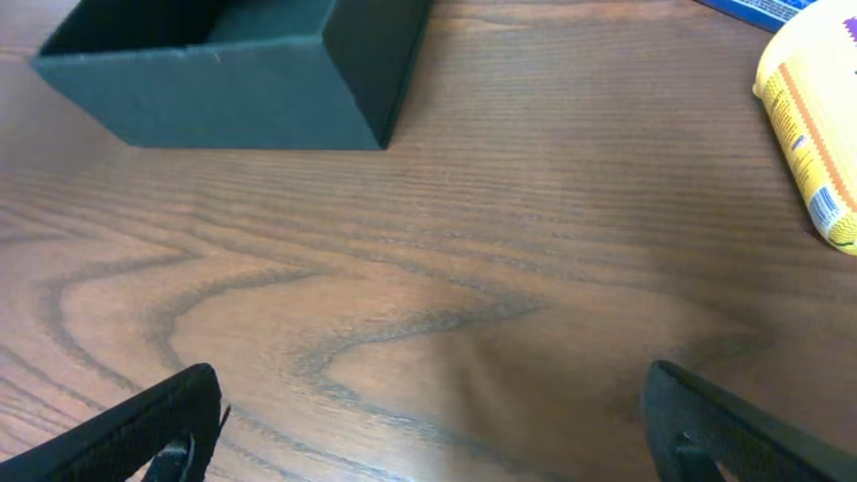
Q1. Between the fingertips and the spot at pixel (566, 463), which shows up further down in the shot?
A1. the spot at pixel (566, 463)

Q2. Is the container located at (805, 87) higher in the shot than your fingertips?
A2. yes

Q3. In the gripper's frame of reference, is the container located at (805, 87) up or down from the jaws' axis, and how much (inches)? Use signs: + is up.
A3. 2.2

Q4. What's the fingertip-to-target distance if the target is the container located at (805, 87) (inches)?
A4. 7.2

